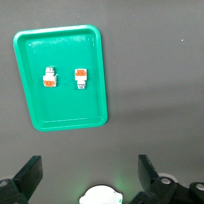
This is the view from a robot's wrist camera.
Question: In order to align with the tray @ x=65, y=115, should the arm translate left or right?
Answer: left

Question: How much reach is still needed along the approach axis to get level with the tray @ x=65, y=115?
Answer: 43.1 centimetres

